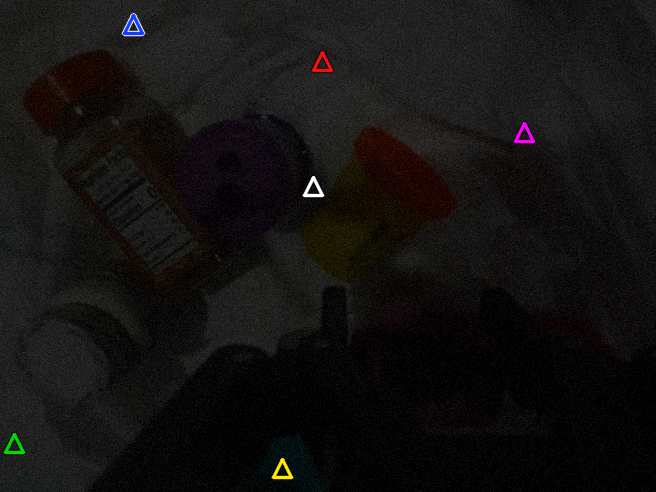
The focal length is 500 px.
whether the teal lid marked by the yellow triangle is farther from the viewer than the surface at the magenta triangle yes
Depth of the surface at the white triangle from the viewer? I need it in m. 0.240 m
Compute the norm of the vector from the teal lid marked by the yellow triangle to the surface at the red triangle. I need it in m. 0.189 m
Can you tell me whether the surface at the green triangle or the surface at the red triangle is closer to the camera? the surface at the red triangle
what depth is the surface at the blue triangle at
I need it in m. 0.215 m
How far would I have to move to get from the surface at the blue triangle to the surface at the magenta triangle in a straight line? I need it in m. 0.167 m
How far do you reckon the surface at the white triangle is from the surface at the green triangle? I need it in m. 0.278 m
